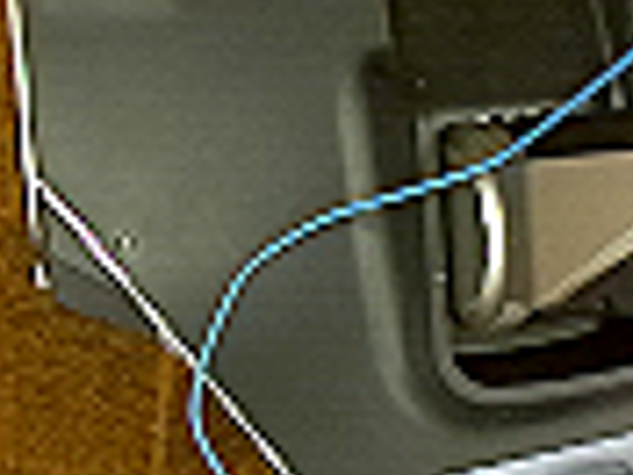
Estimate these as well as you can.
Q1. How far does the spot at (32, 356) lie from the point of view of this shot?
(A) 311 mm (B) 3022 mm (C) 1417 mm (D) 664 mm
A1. (D)

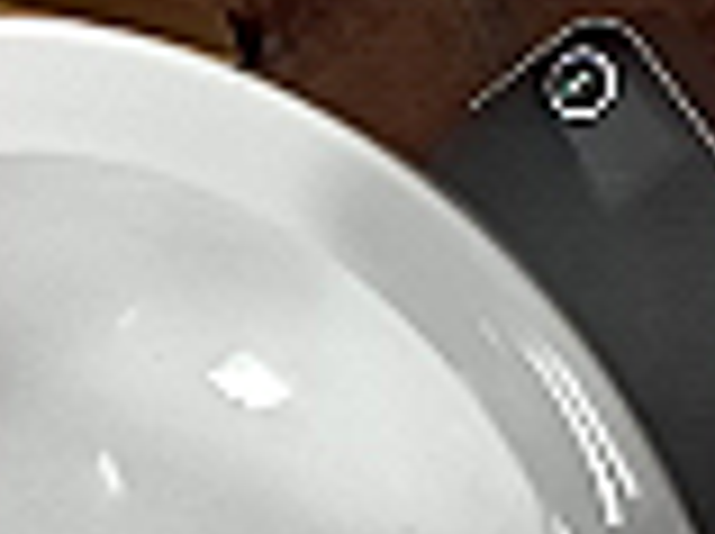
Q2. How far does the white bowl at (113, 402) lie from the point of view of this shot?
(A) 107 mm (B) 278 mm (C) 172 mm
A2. (C)

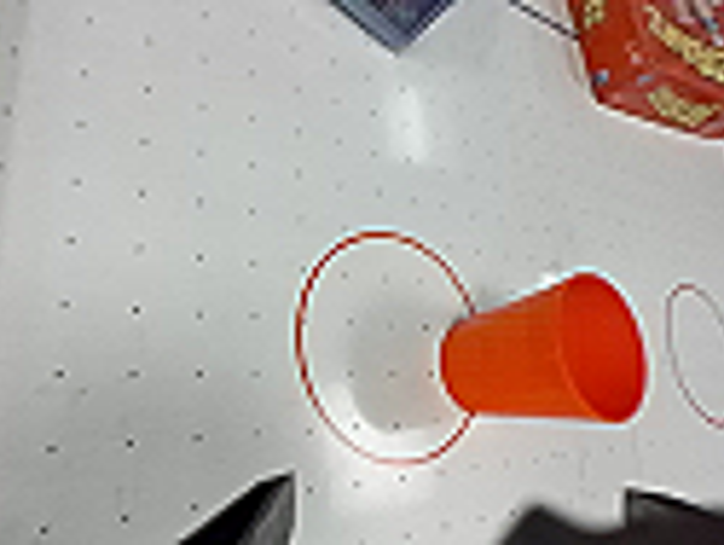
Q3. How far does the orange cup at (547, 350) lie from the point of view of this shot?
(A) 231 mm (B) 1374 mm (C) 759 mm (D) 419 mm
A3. (A)

